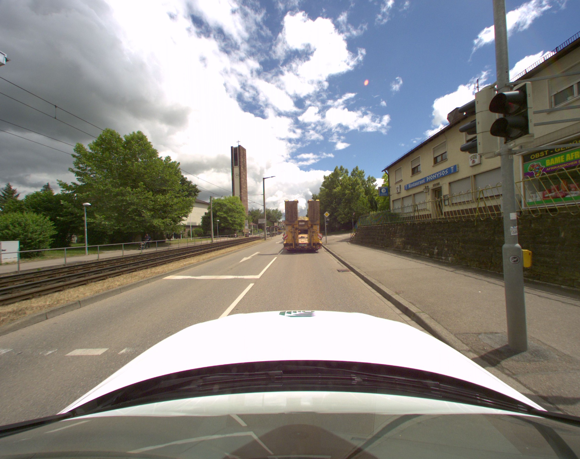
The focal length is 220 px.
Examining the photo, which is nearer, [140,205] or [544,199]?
[544,199]

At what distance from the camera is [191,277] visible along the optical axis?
292 inches

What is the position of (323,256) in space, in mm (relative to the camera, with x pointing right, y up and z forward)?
(1677, -1587, 12598)

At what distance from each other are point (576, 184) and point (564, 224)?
21.5 feet

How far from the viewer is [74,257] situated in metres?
15.9

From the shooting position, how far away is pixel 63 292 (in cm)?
614

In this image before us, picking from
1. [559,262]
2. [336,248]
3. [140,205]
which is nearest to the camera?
[559,262]

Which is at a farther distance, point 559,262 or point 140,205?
point 140,205

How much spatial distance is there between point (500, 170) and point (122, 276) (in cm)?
1080

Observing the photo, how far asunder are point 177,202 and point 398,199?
82.7 ft

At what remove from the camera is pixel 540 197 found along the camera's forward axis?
9.49 meters

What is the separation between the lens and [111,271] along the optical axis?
10327 mm

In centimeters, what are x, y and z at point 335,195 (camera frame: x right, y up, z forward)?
(1002, 767, 5194)

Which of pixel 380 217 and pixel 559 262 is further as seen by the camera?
pixel 380 217

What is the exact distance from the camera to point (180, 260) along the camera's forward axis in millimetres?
12376

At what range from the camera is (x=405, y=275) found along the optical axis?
20.5 ft

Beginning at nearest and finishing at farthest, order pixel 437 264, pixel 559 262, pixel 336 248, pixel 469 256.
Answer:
1. pixel 559 262
2. pixel 469 256
3. pixel 437 264
4. pixel 336 248

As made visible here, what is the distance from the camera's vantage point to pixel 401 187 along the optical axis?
21685 millimetres

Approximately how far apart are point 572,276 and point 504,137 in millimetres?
4128

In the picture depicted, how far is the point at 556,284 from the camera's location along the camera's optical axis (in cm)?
456

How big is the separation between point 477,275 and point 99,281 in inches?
461

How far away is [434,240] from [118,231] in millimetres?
32039

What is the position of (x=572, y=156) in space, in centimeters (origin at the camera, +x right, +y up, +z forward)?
(1062, 267, 826)
